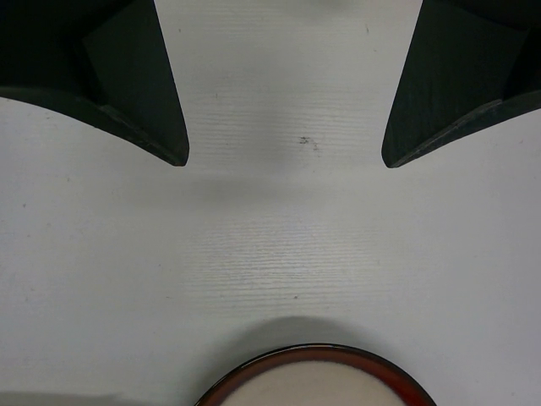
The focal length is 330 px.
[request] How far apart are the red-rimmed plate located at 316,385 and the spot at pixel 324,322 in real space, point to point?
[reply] 4.5 cm
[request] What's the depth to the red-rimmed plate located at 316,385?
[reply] 24.5 cm
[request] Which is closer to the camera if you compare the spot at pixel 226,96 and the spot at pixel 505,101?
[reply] The spot at pixel 505,101
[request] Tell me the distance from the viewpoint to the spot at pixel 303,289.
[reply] 26.8 cm
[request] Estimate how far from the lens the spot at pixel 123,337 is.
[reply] 25.6 cm
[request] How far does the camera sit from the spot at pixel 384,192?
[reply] 27.8 cm
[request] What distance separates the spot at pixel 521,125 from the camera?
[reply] 29.2 cm
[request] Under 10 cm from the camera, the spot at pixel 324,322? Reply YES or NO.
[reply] NO
